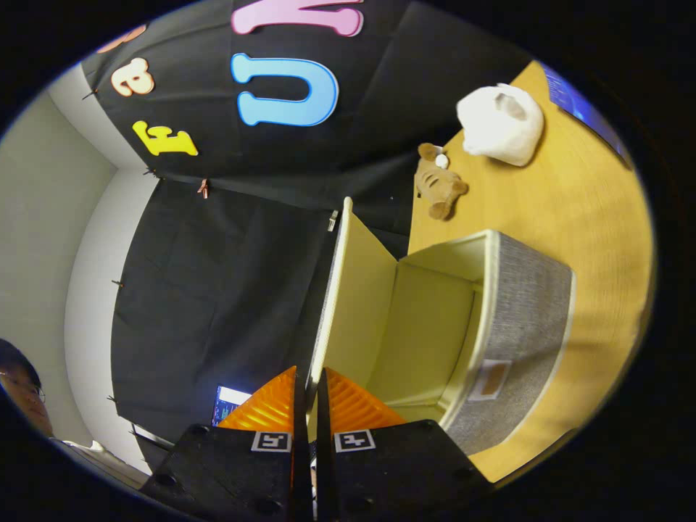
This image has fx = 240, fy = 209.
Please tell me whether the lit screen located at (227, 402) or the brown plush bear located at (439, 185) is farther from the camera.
the lit screen
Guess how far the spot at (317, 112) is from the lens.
roughly 56.9 cm
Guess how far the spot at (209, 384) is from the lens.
roughly 91.7 cm
